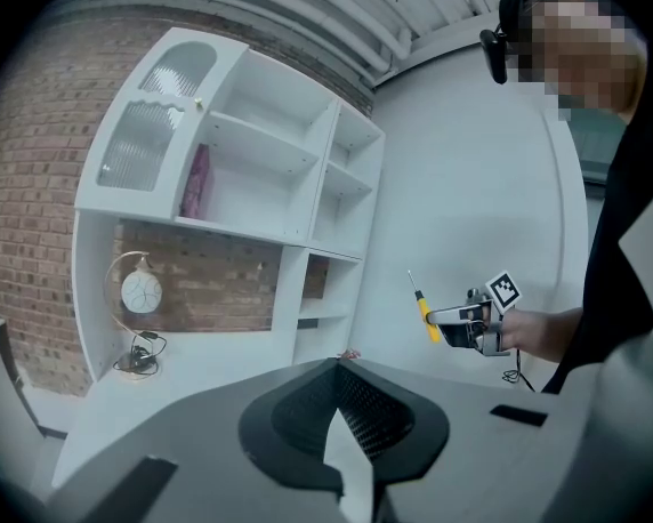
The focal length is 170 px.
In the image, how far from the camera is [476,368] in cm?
44.8

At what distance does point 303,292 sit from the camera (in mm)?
908

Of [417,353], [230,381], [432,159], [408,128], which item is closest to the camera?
[230,381]

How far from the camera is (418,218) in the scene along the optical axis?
2.465 ft

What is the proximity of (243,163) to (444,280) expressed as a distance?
974 millimetres

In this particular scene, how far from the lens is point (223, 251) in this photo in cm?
71.9

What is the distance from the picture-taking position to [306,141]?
0.716m

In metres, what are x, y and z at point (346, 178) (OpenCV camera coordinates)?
(0.084, -0.359, 0.705)

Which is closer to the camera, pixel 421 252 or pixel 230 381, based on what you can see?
pixel 230 381

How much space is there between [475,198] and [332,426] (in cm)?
97.8

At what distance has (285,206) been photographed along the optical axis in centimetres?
78.1

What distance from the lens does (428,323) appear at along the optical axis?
300 mm

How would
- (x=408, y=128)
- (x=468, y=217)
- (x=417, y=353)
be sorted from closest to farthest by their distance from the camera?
(x=468, y=217) → (x=417, y=353) → (x=408, y=128)

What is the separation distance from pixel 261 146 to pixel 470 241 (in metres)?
0.867

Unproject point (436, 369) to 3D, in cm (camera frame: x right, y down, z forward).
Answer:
(46.3, 45.3, 56.8)

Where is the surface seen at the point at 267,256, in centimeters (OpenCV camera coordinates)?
(-29.4, -2.7, 84.2)

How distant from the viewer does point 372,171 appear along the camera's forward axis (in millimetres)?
778

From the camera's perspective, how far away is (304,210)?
62.8 centimetres

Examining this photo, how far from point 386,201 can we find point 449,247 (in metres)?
0.437

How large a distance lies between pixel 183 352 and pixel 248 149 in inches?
33.80

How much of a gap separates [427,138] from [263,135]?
0.824 m
